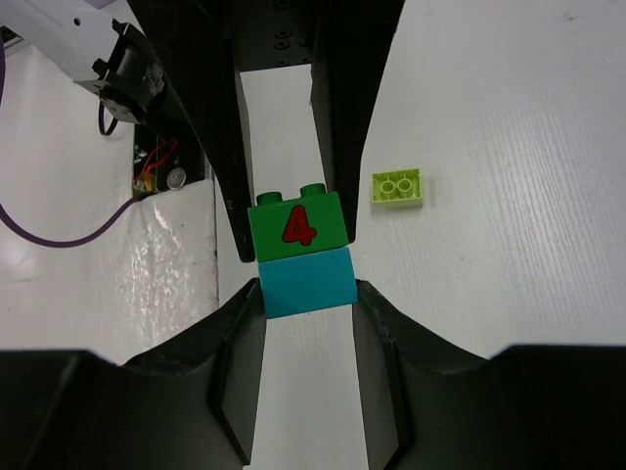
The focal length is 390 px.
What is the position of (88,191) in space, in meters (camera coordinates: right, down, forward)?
(-0.327, -0.062, 0.565)

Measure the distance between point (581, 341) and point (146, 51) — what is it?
49.5 centimetres

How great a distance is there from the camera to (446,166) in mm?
380

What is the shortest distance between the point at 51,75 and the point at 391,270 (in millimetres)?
698

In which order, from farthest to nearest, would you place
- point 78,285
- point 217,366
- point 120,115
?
point 78,285, point 120,115, point 217,366

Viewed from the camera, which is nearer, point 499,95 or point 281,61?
point 281,61

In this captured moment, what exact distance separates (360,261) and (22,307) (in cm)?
50.0

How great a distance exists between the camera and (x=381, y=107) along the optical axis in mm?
423

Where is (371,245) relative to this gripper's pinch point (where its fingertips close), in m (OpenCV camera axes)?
(0.062, -0.009, 0.239)

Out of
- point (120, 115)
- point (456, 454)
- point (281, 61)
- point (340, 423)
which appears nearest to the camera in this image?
point (456, 454)

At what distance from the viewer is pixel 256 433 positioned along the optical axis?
0.380 meters

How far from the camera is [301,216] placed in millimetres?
133

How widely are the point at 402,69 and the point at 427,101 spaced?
5.3 cm

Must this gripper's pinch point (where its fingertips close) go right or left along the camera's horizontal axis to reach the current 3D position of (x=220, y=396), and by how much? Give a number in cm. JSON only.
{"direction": "left", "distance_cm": 1.7}

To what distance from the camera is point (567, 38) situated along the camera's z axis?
14.56 inches

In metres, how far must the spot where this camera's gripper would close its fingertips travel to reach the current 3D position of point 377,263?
0.241

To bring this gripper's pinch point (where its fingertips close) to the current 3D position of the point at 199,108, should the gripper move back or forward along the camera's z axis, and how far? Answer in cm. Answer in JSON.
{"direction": "back", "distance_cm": 3.4}

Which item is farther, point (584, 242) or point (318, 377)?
point (318, 377)

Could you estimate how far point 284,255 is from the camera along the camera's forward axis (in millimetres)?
131

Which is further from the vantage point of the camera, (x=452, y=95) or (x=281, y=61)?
(x=452, y=95)

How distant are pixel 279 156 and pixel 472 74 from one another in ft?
0.741

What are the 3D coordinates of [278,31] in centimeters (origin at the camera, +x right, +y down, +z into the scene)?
(-1.1, -7.2, 13.6)

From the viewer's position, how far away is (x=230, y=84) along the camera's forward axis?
114mm

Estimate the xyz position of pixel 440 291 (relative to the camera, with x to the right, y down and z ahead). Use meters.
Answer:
(0.120, 0.053, 0.353)

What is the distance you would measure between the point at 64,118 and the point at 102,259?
28.5cm

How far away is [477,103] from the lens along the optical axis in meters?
0.385

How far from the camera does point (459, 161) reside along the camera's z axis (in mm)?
377
